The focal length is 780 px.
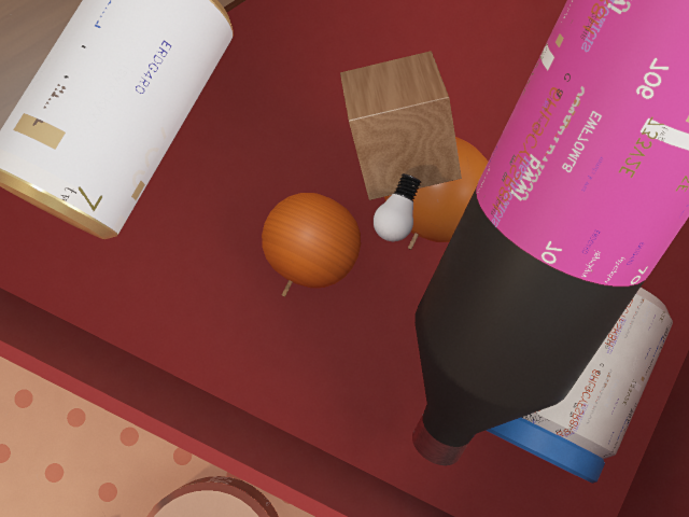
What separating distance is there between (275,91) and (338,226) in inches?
4.89

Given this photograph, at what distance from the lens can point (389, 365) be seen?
0.497 meters

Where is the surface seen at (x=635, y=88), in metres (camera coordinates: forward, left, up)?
(0.279, -0.106, 0.062)

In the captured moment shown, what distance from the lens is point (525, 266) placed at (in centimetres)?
32.6

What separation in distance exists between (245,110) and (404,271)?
15.1 cm

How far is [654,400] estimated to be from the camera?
0.487 meters

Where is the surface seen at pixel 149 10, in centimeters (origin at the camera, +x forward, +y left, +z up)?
(35.1, 8.6, 11.0)

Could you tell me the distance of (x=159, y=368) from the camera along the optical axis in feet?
1.635

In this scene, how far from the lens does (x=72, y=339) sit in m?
0.441

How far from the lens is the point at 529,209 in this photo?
318mm

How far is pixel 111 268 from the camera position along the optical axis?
1.680ft

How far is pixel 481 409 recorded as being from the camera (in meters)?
0.374

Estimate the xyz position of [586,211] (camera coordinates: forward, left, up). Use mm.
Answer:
(305, -96, 19)

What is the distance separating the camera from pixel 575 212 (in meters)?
0.307

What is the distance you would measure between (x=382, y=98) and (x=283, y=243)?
0.106 meters

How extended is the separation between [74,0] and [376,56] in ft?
0.633

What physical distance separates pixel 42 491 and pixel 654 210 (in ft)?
1.314
